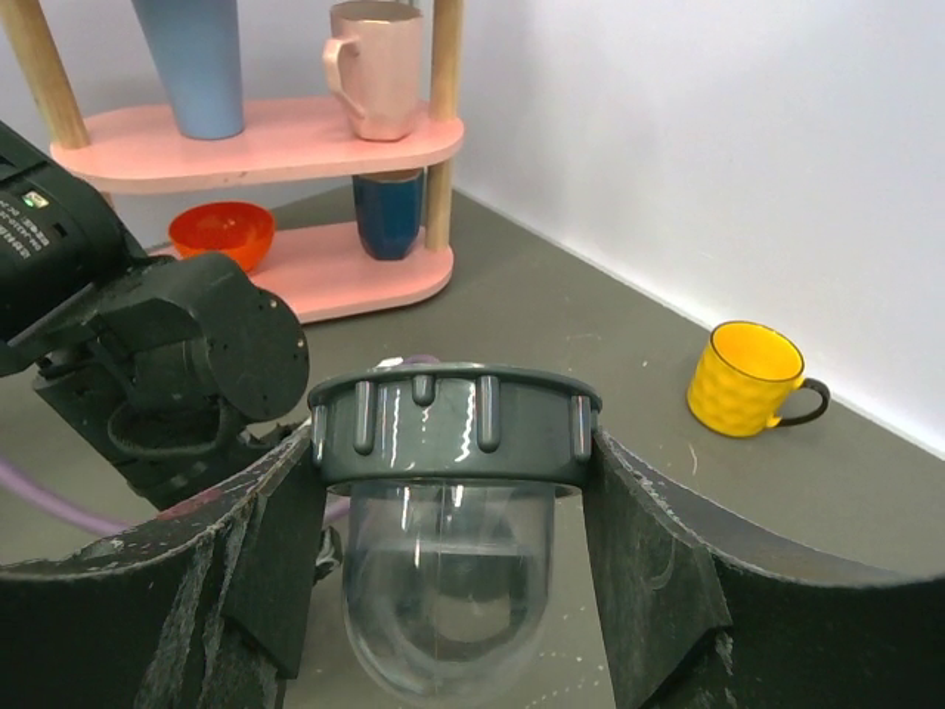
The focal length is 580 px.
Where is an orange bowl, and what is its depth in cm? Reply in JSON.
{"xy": [223, 235], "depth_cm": 66.6}
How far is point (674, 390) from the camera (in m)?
0.631
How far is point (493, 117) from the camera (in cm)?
87.8
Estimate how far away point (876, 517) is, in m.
0.526
